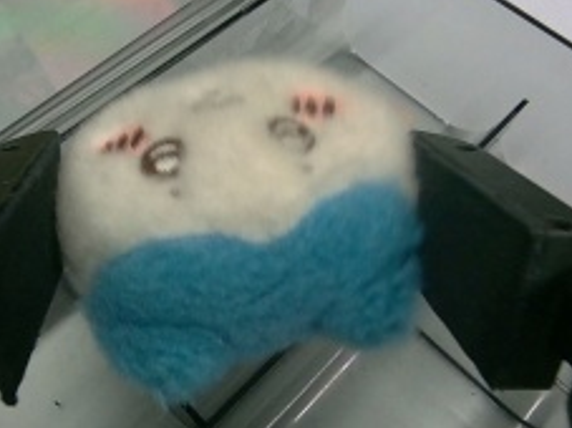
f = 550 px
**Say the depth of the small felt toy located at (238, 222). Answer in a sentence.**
The depth at the small felt toy located at (238, 222) is 8.1 centimetres.

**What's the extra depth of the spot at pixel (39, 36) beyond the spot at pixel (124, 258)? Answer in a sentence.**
How much farther the spot at pixel (39, 36) is than the spot at pixel (124, 258) from the camera: 8.9 centimetres.

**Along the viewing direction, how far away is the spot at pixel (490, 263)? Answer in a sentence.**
Measured from the camera, the spot at pixel (490, 263) is 8.1 centimetres away.

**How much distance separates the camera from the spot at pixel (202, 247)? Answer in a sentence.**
The photo places the spot at pixel (202, 247) at a depth of 8.0 centimetres.

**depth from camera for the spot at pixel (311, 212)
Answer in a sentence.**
The spot at pixel (311, 212) sits 8.2 centimetres from the camera.

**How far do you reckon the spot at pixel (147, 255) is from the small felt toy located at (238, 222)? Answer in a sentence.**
The Euclidean distance from the spot at pixel (147, 255) to the small felt toy located at (238, 222) measures 1.5 centimetres.

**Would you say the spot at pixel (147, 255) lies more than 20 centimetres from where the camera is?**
No.

